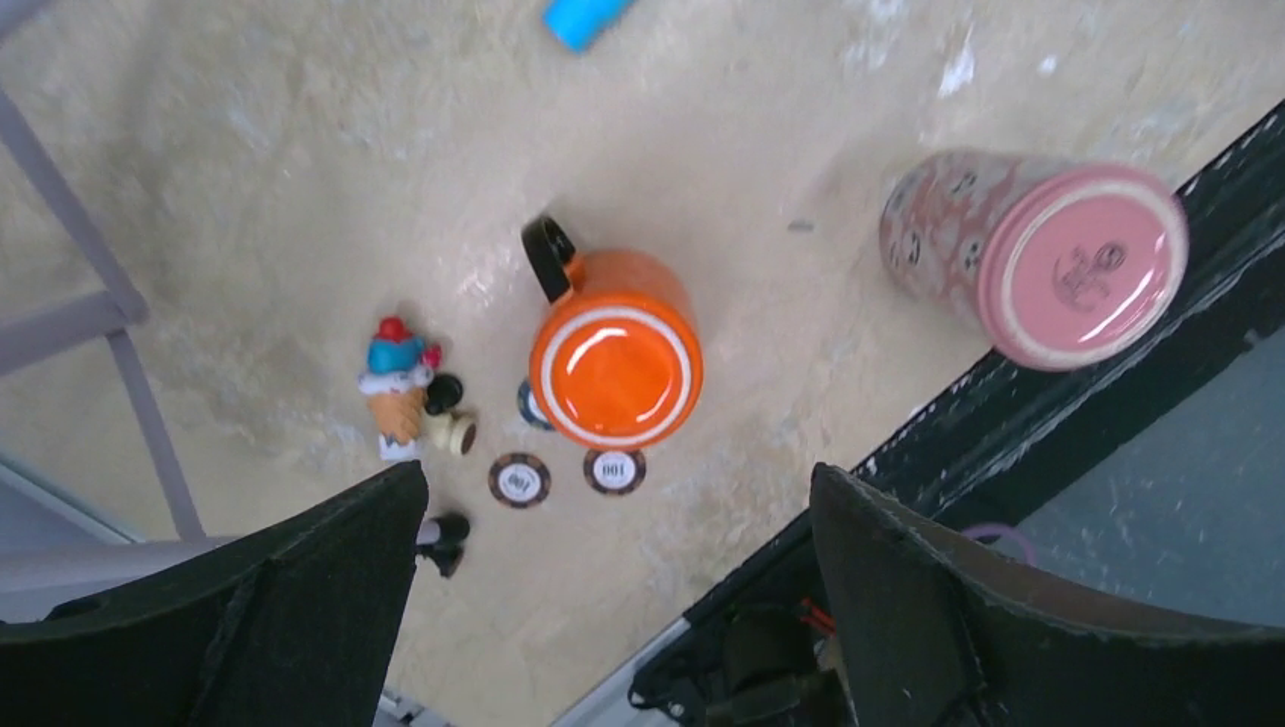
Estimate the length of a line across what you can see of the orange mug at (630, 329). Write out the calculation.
Physical span ≈ 7.2 cm
Edge pixels: (536, 335), (693, 326)
Apparent span = √((693 − 536)² + (335 − 326)²) = 157 px
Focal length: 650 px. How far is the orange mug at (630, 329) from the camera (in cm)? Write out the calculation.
Distance = focal length × physical span ÷ apparent span = 650 × 7.2 ÷ 157 = 29.8 cm
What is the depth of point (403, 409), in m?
0.364
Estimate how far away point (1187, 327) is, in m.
0.386
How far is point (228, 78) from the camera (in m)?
0.331
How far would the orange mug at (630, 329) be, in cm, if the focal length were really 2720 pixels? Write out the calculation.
Distance = focal length × physical span ÷ apparent span = 2720 × 7.2 ÷ 157 = 124.7 cm
